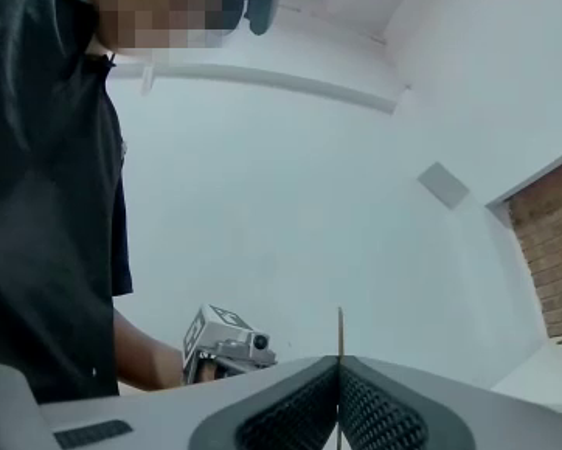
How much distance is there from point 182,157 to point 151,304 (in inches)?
20.38

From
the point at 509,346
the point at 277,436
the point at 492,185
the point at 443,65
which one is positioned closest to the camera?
the point at 277,436

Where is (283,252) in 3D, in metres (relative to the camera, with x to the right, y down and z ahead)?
(0.006, 0.086, 0.752)

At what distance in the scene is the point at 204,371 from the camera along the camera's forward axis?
24.6 cm

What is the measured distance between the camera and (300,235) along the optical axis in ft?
2.583

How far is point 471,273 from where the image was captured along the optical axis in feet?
2.580

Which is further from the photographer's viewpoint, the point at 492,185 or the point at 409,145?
the point at 409,145

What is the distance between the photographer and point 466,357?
0.610m

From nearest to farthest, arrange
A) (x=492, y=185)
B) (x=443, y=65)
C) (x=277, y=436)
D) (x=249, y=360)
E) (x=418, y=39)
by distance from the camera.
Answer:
(x=277, y=436) → (x=249, y=360) → (x=492, y=185) → (x=443, y=65) → (x=418, y=39)

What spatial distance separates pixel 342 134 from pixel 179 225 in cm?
80.2

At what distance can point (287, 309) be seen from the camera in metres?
0.670

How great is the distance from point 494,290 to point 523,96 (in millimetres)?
841

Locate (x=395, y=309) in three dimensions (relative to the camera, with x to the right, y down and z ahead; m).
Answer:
(0.378, 0.289, 0.694)

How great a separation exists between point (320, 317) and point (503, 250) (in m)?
0.836

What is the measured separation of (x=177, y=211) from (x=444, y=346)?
3.391 feet

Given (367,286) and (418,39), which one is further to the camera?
(418,39)

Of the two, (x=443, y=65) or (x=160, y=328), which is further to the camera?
(x=443, y=65)

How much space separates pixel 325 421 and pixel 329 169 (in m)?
0.924

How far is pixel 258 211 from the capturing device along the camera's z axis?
80.6 cm

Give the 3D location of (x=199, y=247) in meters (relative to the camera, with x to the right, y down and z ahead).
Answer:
(-0.248, 0.065, 0.724)

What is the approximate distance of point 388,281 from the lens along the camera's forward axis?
29.05 inches

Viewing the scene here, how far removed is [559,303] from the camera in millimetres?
478

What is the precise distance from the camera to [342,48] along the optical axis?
1.415 meters
